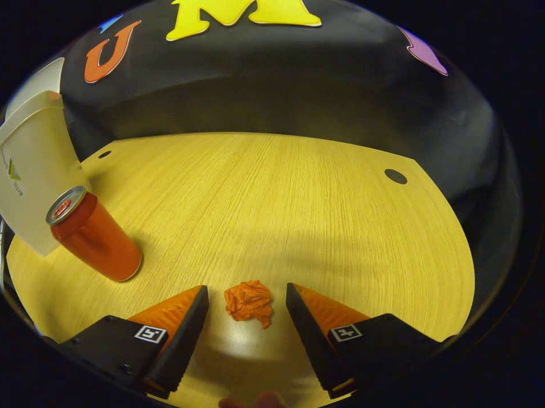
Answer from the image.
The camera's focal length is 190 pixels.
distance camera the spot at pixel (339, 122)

approximately 37.4 centimetres

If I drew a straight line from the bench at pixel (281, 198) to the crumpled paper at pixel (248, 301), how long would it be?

approximately 15.9 centimetres

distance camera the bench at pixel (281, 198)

approximately 24.9 centimetres

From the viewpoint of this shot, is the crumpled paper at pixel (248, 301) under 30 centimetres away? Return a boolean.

true

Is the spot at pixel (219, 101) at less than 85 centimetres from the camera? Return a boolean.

true

